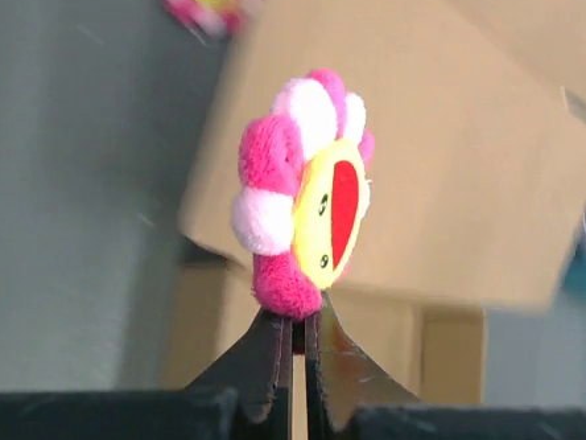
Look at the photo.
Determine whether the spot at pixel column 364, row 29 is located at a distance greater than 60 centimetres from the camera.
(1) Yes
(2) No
2
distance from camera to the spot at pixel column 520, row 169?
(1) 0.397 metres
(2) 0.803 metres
1
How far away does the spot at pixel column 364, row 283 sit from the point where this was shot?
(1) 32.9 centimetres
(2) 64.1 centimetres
1
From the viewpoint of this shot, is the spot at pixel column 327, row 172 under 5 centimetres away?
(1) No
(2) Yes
1
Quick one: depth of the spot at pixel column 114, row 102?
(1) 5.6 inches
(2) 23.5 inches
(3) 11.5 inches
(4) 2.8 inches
3
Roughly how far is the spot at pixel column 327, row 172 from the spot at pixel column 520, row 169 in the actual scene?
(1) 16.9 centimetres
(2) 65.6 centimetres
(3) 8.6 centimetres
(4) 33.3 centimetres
4
